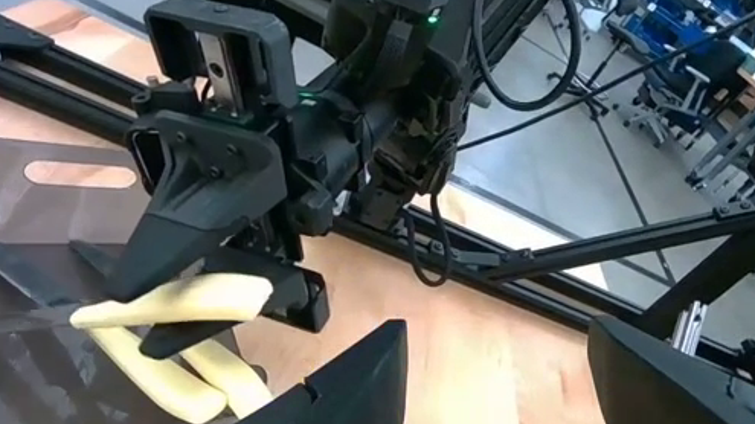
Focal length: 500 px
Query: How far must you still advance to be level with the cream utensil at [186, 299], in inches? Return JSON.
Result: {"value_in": 3.2}
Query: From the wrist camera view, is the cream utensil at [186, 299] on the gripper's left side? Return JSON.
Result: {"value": true}
